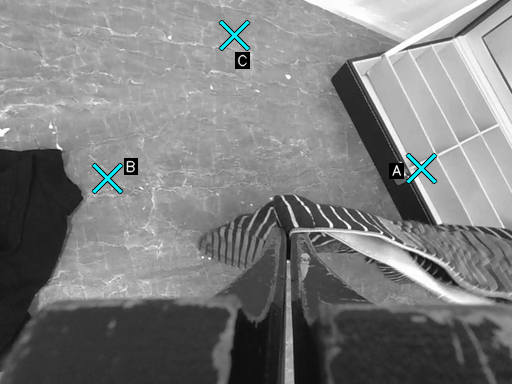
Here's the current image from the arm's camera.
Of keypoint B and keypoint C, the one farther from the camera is keypoint C.
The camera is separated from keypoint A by 48 centimetres.
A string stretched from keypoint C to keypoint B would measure 25 centimetres.
